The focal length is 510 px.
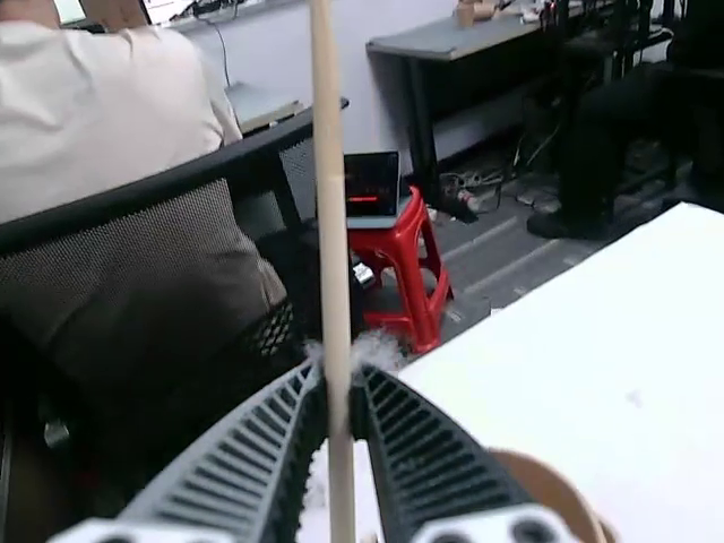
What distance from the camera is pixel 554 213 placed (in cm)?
166.1

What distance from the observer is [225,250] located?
23.81 inches

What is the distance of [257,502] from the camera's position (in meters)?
0.082

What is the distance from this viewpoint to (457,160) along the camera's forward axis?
83.39 inches

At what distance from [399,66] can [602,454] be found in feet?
6.025

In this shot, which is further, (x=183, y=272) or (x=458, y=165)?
(x=458, y=165)

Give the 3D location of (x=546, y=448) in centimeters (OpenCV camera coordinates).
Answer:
(14.1, 13.2, 37.1)

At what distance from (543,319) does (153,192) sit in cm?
39.3

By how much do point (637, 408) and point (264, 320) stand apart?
435 mm

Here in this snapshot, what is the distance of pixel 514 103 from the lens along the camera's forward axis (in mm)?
2136

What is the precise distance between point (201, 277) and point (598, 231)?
1.339 m

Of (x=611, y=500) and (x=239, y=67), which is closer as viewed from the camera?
(x=611, y=500)

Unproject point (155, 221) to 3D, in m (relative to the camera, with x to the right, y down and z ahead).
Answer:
(-0.205, -0.046, 0.543)

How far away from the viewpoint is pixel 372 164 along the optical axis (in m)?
1.123

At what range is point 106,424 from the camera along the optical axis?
618mm

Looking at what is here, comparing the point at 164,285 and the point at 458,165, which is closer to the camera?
the point at 164,285

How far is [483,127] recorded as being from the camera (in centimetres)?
210.9

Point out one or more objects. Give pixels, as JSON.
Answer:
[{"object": "single wooden chopstick", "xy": [329, 204]}]
